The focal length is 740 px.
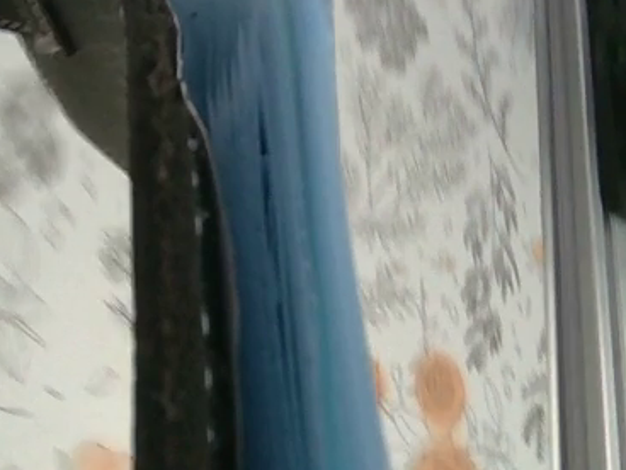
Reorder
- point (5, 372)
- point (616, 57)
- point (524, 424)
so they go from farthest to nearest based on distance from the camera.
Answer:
point (616, 57)
point (524, 424)
point (5, 372)

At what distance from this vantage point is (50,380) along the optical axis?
21.0 cm

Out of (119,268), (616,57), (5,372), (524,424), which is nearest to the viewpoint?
(5,372)

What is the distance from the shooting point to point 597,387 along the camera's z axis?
0.360 m

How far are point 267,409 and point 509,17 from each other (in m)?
0.393

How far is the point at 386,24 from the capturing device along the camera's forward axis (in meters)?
0.349

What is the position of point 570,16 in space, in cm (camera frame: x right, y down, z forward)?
(15.6, -13.3, 45.3)

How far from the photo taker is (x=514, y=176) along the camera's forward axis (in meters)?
0.373

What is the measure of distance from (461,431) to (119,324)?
14.9 centimetres

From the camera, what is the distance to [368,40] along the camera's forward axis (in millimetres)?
338

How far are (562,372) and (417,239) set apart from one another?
0.326 ft

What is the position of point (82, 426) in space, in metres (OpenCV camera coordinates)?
(-0.067, 0.056, 0.211)

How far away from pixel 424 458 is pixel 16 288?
0.164 m

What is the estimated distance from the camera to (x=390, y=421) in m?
0.280

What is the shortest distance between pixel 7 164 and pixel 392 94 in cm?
17.9

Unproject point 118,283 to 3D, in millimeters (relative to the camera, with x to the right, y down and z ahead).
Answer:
(-62, 15, 231)

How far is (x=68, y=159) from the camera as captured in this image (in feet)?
0.763

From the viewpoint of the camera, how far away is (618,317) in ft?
1.267

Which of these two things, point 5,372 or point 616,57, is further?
point 616,57

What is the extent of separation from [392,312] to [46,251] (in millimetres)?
139

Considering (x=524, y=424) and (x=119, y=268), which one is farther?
(x=524, y=424)

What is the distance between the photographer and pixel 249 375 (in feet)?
0.220
